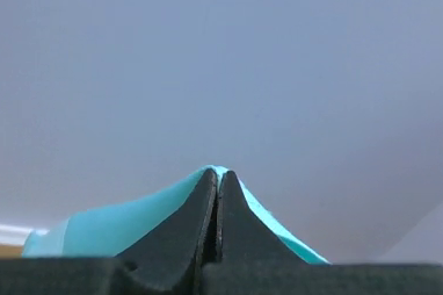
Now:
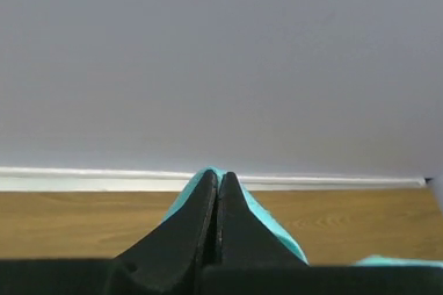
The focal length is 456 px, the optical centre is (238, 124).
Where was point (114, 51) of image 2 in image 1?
[95, 132]
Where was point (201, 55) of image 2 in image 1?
[159, 138]
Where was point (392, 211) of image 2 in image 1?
hidden
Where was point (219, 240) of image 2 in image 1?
on the gripper
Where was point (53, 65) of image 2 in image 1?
[50, 140]
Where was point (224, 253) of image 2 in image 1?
on the gripper
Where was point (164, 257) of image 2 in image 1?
on the gripper
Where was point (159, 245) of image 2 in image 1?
on the gripper
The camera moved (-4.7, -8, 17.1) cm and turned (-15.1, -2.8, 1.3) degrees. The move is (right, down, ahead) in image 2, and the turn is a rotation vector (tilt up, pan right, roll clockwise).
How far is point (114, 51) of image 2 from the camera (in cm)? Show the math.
In image 1: (95, 132)
Lens distortion: small
With the camera's turn undone = (95, 132) rotated by (15.1, 2.8, -1.3) degrees = (114, 13)
Parallax in y = 13 − 51 = -38 px
Pixels from centre = 13 − 124 = -111 px
Depth = (focal length × move down − pixels from centre × move ahead) / parallax = (456 × (-8) − (-111) × 17.1) / (-38) = (-3648 − (-1898.1)) / (-38) = -1749.9 / (-38) = 46.1 cm
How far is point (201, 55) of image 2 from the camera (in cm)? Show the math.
In image 1: (159, 138)
Lens distortion: small
With the camera's turn undone = (159, 138) rotated by (15.1, 2.8, -1.3) degrees = (179, 18)
Parallax in y = 18 − 55 = -37 px
Pixels from centre = 18 − 124 = -106 px
Depth = (focal length × move down − pixels from centre × move ahead) / parallax = (456 × (-8) − (-106) × 17.1) / (-37) = (-3648 − (-1812.6)) / (-37) = -1835.4 / (-37) = 49.6 cm
